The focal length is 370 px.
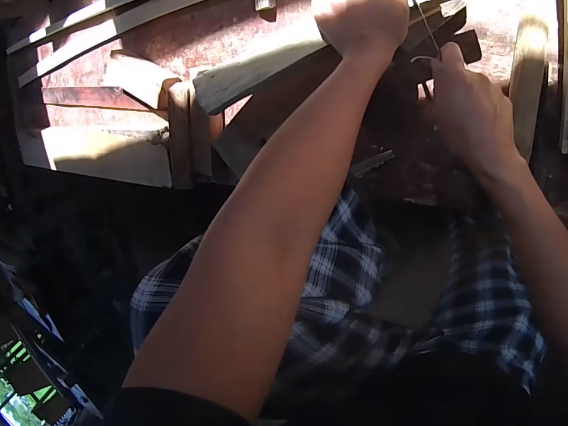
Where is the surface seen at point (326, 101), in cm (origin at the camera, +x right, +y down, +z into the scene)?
(3.1, -8.5, 26.9)

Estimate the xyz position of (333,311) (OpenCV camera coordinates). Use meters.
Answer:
(0.040, 0.083, 0.300)

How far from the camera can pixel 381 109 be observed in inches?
18.53

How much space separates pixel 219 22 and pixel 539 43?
0.47m

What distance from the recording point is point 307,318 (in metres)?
0.28

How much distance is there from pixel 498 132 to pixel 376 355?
0.867 ft

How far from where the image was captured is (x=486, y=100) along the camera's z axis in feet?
0.92

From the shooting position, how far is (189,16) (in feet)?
1.81

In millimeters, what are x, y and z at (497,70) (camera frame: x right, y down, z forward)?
(255, -176, 368)

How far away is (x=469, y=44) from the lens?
1.218ft

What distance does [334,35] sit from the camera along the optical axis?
34.1 centimetres

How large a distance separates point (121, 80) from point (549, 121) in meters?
0.72

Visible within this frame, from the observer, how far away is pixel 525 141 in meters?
0.35

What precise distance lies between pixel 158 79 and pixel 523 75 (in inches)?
22.47

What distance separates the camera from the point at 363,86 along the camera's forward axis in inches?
11.65

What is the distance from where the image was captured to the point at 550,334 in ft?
0.82

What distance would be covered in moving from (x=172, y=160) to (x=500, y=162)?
1.726 ft
